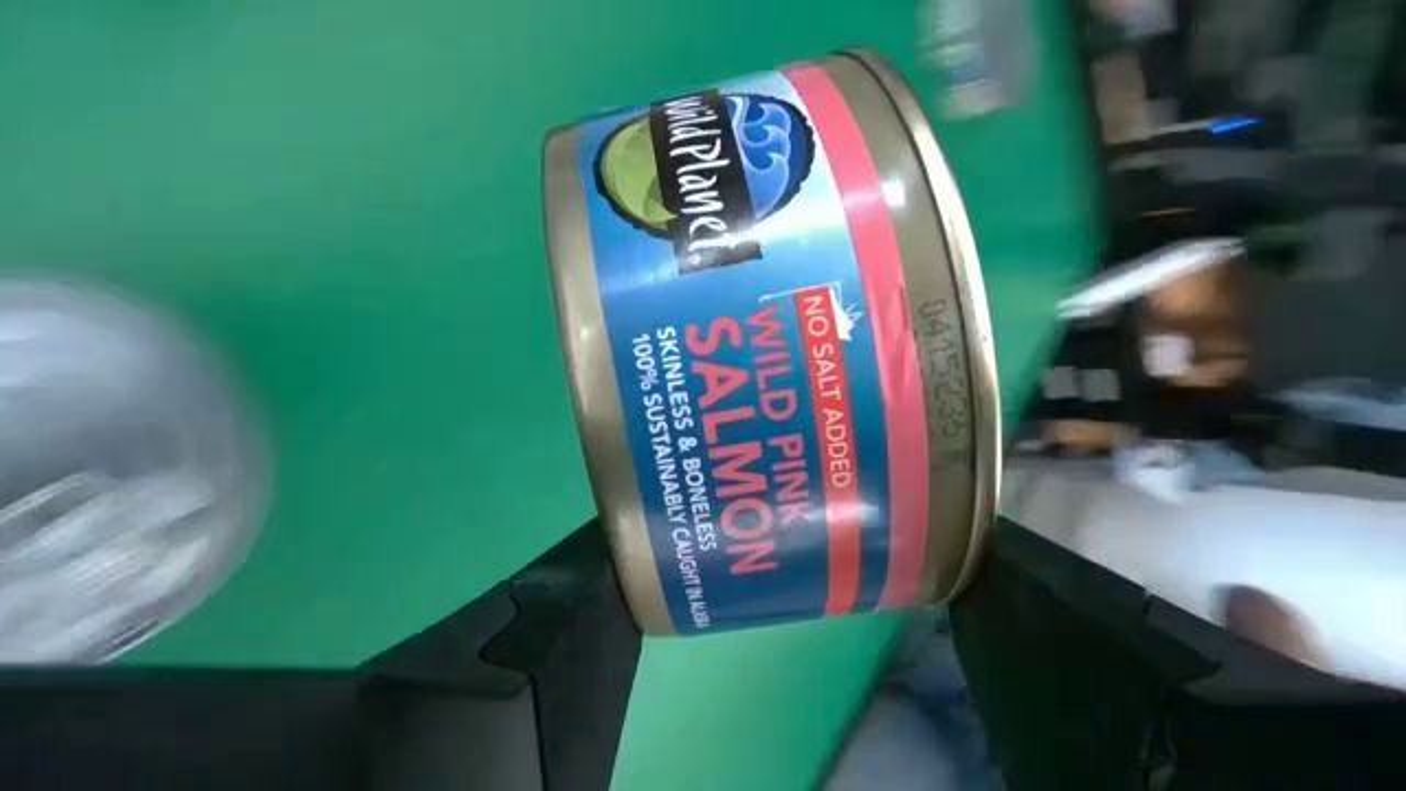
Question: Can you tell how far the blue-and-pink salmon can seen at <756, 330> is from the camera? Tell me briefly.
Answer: The blue-and-pink salmon can seen at <756, 330> sits 75 mm from the camera.

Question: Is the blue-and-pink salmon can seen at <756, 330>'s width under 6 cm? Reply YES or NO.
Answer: YES

